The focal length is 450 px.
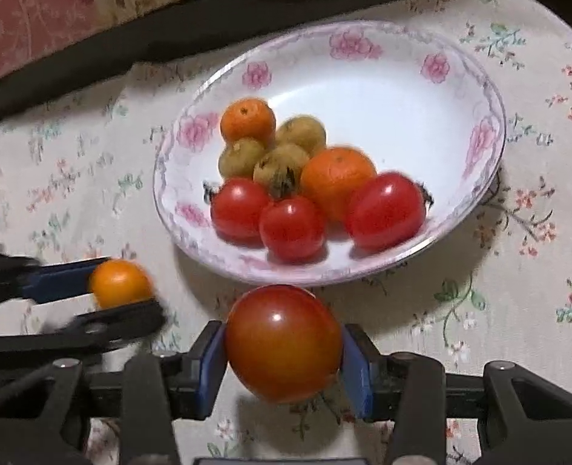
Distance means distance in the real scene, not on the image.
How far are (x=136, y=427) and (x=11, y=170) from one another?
0.381 m

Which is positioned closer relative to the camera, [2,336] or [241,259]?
[2,336]

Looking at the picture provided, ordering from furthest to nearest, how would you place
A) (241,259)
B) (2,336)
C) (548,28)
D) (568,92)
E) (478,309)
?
(548,28)
(568,92)
(241,259)
(478,309)
(2,336)

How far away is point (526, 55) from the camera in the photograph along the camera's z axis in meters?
0.252

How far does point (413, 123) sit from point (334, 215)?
7.9 cm

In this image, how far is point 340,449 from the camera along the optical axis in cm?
16.4

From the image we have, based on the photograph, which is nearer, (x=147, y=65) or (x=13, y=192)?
(x=13, y=192)

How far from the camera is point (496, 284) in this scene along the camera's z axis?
18.1cm

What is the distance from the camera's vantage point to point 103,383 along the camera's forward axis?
8.9 centimetres

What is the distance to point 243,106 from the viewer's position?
0.816 feet

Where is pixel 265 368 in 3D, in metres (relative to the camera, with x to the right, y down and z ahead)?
(-0.006, 0.038, 0.123)

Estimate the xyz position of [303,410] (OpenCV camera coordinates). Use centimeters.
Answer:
(0.7, 7.4, 17.8)

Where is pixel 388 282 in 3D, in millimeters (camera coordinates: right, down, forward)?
(46, 23, 200)

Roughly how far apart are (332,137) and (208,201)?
0.078 metres

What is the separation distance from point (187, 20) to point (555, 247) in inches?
12.41

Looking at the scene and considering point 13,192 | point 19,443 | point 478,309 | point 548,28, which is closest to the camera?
point 19,443

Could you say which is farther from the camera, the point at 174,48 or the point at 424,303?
the point at 174,48

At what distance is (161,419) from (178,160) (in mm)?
198

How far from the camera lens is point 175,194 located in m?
0.233

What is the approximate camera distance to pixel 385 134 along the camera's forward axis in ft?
0.788

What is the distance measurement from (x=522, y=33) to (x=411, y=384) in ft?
0.925

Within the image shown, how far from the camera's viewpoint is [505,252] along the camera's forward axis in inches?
7.40

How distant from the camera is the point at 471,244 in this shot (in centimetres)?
19.6
